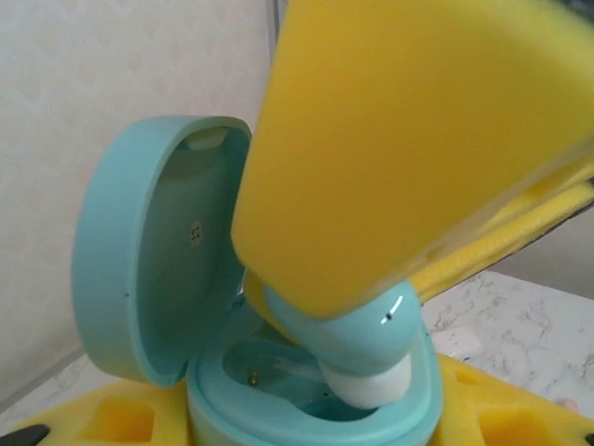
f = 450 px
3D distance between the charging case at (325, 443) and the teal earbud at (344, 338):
1.4 centimeters
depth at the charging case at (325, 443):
5.2 centimeters
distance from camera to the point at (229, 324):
7.9 centimeters
